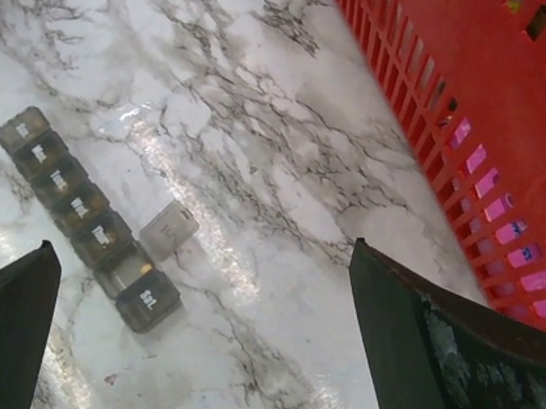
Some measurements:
The spot at pixel <242, 46> — depth?
A: 44.3 centimeters B: 22.5 centimeters C: 87.2 centimeters
Answer: A: 44.3 centimeters
Between the spot at pixel <484, 125> and the spot at pixel <297, 163>, which is further from where the shot was taken?
A: the spot at pixel <297, 163> B: the spot at pixel <484, 125>
Answer: A: the spot at pixel <297, 163>
Which is nearer to the camera, would you say: the spot at pixel <281, 370> or the spot at pixel <142, 32>?
A: the spot at pixel <281, 370> B: the spot at pixel <142, 32>
Answer: A: the spot at pixel <281, 370>
What's the straight distance from the spot at pixel <297, 163> over to the spot at pixel <484, 125>?
A: 60.3 centimeters B: 15.6 centimeters C: 118.4 centimeters D: 30.7 centimeters
Answer: B: 15.6 centimeters
Work out how far the spot at pixel <68, 376> is from the camera's viewpoint.
A: 74.9 centimeters B: 34.2 centimeters
Answer: B: 34.2 centimeters
